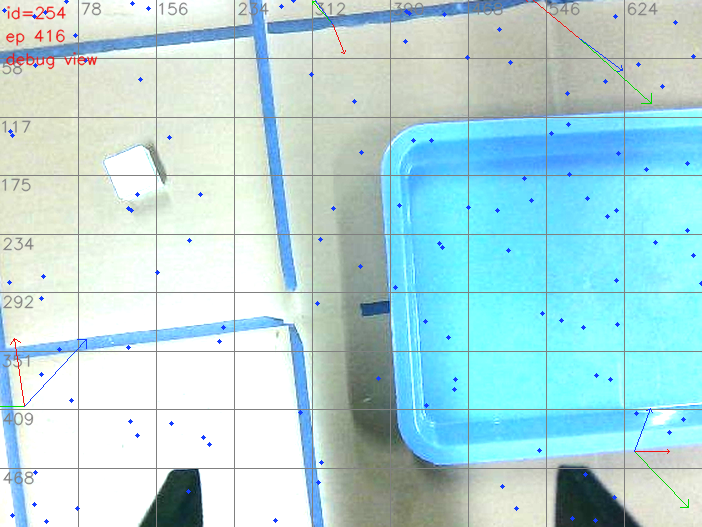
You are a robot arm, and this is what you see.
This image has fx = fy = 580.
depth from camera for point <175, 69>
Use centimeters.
47.4
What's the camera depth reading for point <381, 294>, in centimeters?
48.3
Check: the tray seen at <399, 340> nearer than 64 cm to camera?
Yes.
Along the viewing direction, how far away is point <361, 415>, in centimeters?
48.2
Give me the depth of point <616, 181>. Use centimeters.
49.0
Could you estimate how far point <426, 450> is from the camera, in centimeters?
45.1
